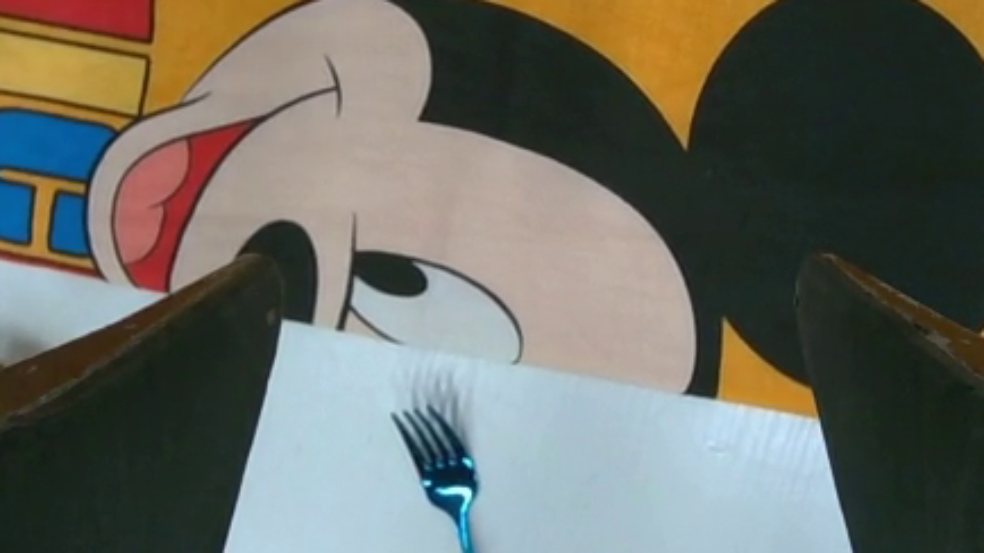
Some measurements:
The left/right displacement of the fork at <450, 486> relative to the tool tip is 4.2 cm left.
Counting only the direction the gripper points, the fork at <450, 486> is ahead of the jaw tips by 5.3 cm.
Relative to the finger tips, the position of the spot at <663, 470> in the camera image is lower.
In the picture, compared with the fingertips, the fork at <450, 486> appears lower.
